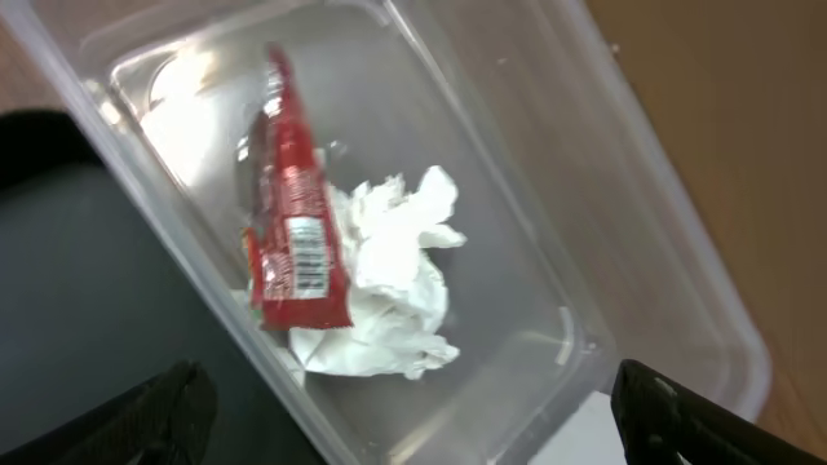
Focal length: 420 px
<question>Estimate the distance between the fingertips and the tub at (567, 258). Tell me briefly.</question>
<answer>roughly 21.3 centimetres</answer>
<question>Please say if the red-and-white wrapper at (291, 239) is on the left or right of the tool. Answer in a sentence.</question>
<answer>It's left for the red-and-white wrapper at (291, 239).</answer>
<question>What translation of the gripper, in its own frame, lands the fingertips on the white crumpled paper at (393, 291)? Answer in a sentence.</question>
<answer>Move the gripper 0.9 centimetres left, 3.3 centimetres down and 8.7 centimetres forward.</answer>
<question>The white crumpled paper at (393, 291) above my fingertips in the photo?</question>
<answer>Yes.</answer>
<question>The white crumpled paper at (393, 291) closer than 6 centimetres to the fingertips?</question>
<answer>No.</answer>
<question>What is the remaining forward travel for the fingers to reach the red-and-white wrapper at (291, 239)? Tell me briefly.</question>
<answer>8.1 centimetres ahead.</answer>
